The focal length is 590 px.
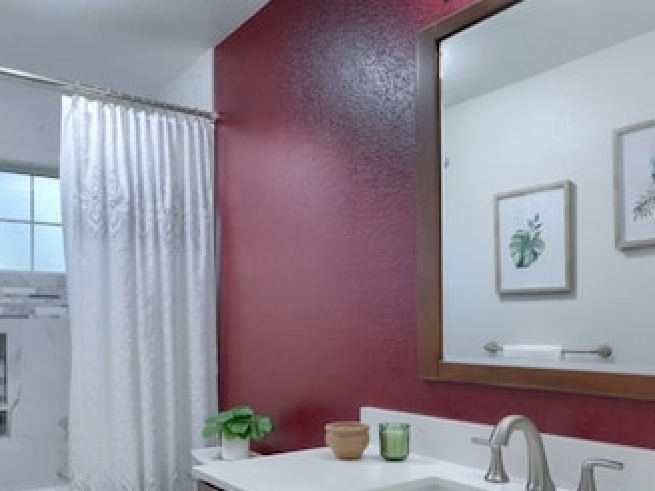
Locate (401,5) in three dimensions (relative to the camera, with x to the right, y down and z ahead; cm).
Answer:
(21, -68, 180)

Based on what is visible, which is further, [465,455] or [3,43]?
[3,43]

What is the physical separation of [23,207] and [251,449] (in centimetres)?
193

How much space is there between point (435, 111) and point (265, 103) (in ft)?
3.07

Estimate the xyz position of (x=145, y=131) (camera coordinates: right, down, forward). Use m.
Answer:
(-0.77, -0.47, 2.48)

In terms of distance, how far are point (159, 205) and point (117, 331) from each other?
561mm

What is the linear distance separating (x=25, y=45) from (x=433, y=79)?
1.93 meters

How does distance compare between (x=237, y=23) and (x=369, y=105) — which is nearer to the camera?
(x=369, y=105)

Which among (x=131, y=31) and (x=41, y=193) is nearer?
(x=131, y=31)

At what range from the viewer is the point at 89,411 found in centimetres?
216

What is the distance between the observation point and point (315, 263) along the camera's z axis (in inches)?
80.5

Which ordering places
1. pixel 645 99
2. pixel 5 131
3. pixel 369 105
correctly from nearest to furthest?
pixel 645 99 → pixel 369 105 → pixel 5 131

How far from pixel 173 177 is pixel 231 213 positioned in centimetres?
29

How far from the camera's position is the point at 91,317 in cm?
222

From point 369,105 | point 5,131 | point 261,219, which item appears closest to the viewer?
point 369,105

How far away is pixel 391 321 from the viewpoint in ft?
5.66

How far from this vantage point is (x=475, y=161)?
155cm

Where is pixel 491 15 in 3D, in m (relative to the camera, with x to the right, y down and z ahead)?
(0.40, -0.55, 1.54)

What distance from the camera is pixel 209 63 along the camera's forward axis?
9.16 ft

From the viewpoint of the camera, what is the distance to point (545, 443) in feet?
4.23

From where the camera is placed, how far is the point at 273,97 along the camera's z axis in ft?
7.65

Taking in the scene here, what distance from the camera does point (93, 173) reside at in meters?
2.33

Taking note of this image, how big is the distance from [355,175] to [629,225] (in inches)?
34.0
